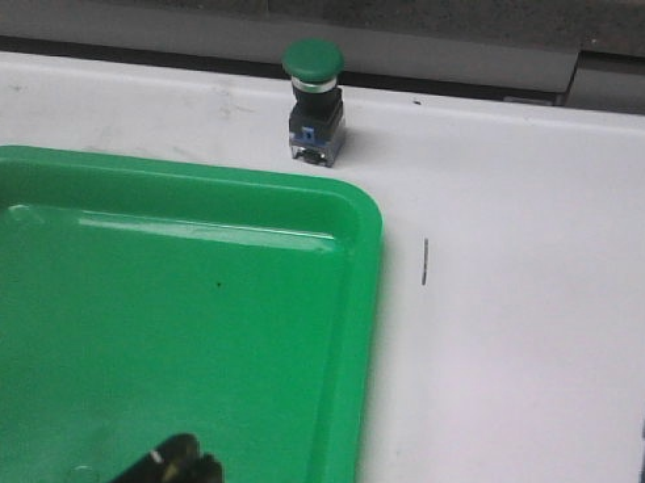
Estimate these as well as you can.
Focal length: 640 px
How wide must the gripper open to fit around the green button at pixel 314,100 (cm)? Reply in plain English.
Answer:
A gripper closing on the green button at pixel 314,100 needs an opening of about 3.3 cm.
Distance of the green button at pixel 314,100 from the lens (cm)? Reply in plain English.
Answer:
The green button at pixel 314,100 appears at a camera distance of 41.7 cm.
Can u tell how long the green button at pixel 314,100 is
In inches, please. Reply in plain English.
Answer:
End to end, the green button at pixel 314,100 spans about 3.1 in.
